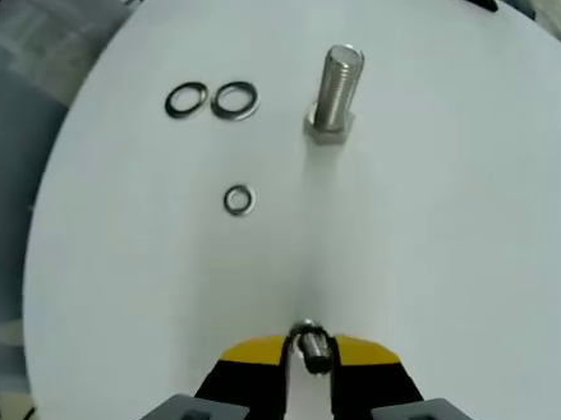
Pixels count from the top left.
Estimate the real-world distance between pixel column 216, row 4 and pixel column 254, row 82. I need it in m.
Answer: About 0.141 m
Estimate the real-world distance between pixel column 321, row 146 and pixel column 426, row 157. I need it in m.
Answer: About 0.074 m
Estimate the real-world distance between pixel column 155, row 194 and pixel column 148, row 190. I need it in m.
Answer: About 0.006 m
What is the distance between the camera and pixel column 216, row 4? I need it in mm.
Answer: About 223 mm
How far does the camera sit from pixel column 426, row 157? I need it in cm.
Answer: About 16.6 cm
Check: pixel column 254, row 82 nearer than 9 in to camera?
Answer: Yes
